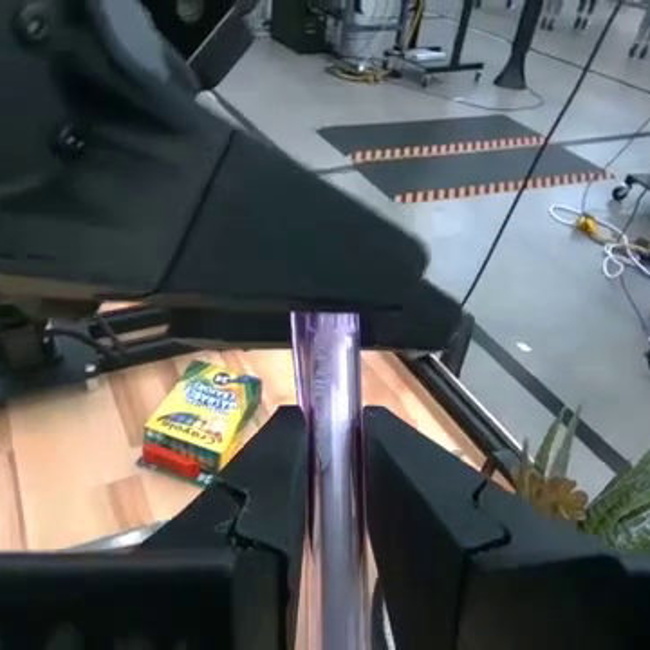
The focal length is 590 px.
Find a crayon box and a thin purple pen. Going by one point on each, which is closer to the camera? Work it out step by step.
Crayon box: at (199, 416), depth ≈ 52.0 cm
Thin purple pen: at (331, 390), depth ≈ 10.7 cm
Compare the depths: 10.7 < 52.0
Closer to the camera: thin purple pen
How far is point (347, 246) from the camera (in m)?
0.10
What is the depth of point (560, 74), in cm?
520.5
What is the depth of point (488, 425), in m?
0.57
